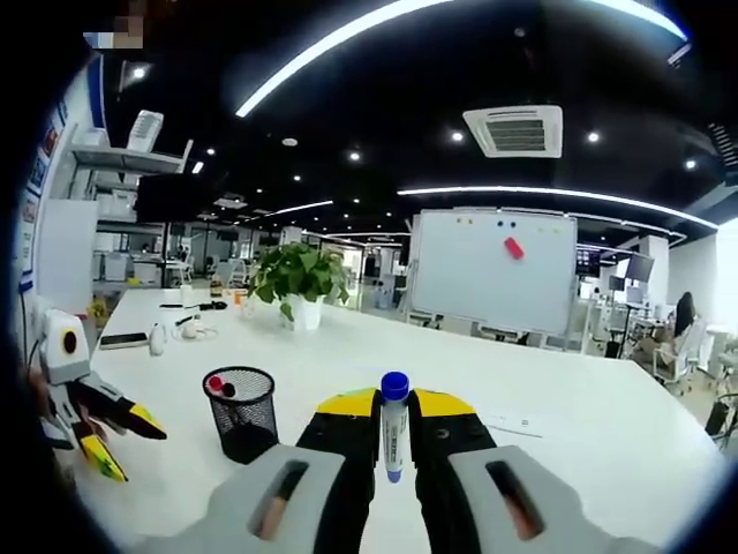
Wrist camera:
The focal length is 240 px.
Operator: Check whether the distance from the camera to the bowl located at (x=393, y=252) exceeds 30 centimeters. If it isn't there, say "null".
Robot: null
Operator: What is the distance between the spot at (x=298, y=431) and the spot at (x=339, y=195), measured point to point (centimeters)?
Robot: 499.6 centimeters
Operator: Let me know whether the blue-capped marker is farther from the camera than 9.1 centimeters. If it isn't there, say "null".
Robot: yes
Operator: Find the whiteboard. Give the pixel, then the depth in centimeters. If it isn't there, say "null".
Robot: (x=494, y=271), 117.9 centimeters
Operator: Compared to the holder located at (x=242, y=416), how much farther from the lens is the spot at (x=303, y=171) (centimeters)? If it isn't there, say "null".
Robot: 362.1 centimeters
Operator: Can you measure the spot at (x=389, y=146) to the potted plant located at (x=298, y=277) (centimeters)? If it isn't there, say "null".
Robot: 292.7 centimeters
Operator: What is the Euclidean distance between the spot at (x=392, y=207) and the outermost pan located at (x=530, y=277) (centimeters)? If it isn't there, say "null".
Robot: null
